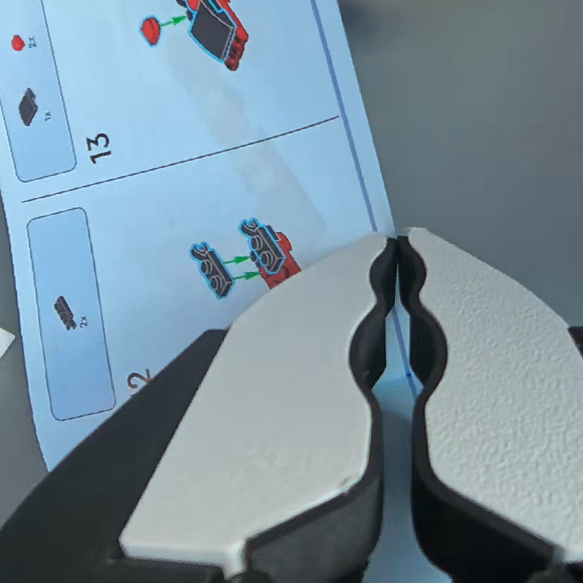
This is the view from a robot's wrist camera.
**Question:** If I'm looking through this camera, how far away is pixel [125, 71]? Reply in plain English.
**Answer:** The camera is separated from pixel [125, 71] by 0.167 m.

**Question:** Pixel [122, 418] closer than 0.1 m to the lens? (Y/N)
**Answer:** Y

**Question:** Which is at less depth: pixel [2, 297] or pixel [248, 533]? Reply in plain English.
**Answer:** Looking at pixel [2, 297] and pixel [248, 533], the camera sits closer to pixel [248, 533].

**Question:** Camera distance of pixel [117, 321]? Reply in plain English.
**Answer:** From the viewpoint of this photo, pixel [117, 321] is 0.168 m away.

